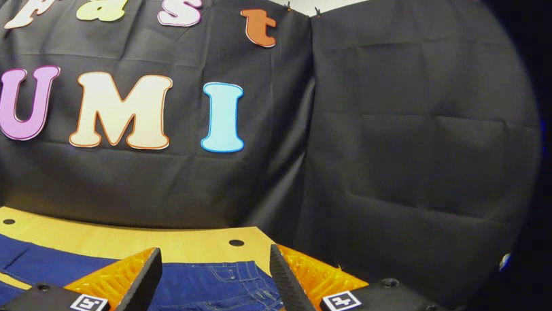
Depth estimate for the point at x=296, y=148, please.
Roughly 1.054 m.
Quick check: how far is the point at x=279, y=134 from the point at x=47, y=245?
Roughly 1.035 m.
Please report the distance between the lens and the point at x=378, y=260.
Roughly 0.807 m.
Would you say the point at x=290, y=194 sits under 0.5 m away from the camera? (yes/no)
No.
Based on this photo, what's the distance between the point at x=364, y=231 and the point at x=60, y=107?
Roughly 1.350 m.
distance from the point at x=296, y=148 to the point at x=290, y=194?
Roughly 0.248 m.
What distance is the point at x=279, y=134 from the camera at?
Roughly 0.993 m.
